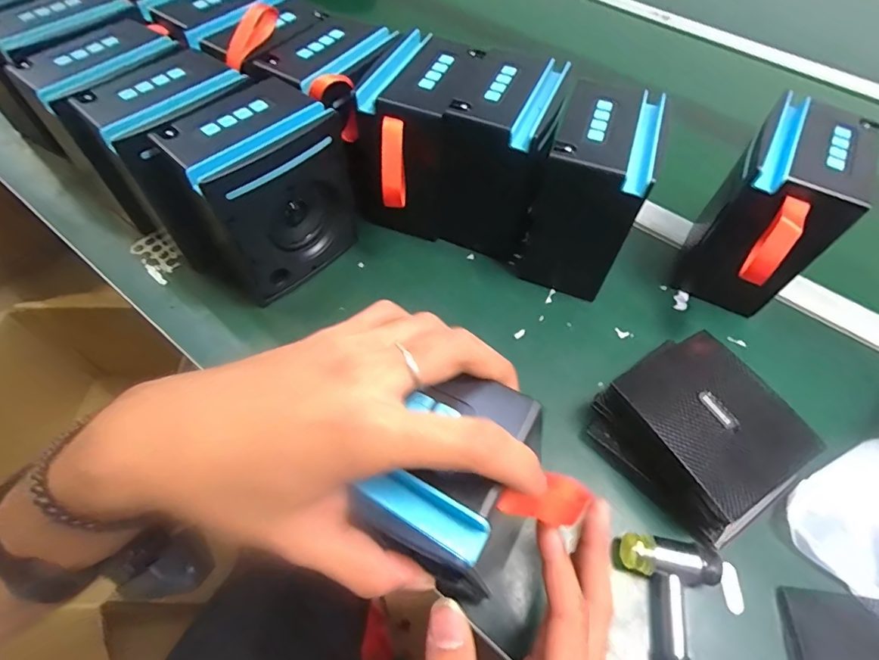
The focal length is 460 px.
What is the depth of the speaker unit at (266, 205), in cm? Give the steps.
Edges: (223, 98), (310, 276)
Actual size ≈ 17.2 cm
Size in the image = √((310 − 223)² + (276 − 98)²) = 198 px
Distance from the camera = focal length × actual size ÷ size in the image = 460 × 17.2 ÷ 198 = 40.0 cm
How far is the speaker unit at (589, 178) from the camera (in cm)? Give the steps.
Edges: (628, 89), (560, 292)
Actual size ≈ 19.1 cm
Size in the image = √((628 − 560)² + (292 − 89)²) = 214 px
Distance from the camera = focal length × actual size ÷ size in the image = 460 × 19.1 ÷ 214 = 41.1 cm
